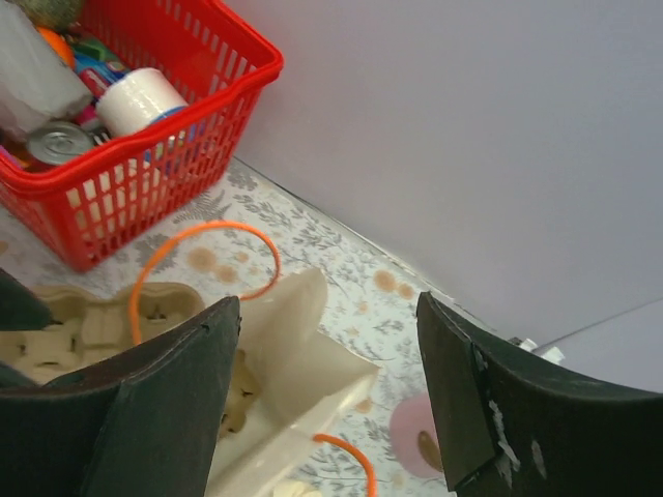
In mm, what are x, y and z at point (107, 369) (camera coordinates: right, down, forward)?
(-46, 24, 82)

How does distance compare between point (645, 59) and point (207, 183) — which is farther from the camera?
point (207, 183)

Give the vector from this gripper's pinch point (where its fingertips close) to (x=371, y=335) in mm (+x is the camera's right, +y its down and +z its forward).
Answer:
(61, 106, 467)

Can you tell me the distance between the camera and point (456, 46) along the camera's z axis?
0.445 metres

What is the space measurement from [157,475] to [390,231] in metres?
0.625

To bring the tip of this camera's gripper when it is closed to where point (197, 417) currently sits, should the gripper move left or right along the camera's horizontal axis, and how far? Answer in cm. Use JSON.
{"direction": "left", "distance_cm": 3.2}

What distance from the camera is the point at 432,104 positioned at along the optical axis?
19.78 inches

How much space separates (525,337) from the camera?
2.345 feet

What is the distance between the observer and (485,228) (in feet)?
1.952

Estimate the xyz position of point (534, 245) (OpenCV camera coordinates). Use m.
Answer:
(0.288, -0.010, 0.576)

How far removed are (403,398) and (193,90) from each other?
1.762ft

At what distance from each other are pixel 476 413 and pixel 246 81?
428 mm

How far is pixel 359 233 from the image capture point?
711mm

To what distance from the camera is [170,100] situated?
53.6 centimetres

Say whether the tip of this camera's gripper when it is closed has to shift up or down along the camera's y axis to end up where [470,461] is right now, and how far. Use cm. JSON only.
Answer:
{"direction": "down", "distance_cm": 2.8}

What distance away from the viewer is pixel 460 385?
3.91 inches

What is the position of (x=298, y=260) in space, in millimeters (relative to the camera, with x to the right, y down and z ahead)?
(-51, 11, 635)

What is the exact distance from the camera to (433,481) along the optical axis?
0.543m

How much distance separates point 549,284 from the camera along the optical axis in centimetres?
61.2

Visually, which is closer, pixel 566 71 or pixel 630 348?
pixel 566 71

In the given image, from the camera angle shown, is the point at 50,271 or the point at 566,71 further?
the point at 50,271

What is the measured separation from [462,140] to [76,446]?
1.745 feet

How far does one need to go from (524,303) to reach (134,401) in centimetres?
69.0

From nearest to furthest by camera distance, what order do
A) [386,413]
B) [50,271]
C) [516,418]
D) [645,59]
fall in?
[516,418]
[645,59]
[50,271]
[386,413]

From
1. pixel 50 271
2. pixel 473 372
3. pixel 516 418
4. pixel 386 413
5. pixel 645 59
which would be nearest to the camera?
pixel 516 418

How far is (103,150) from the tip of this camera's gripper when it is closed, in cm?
28.0

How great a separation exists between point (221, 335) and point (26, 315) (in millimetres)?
177
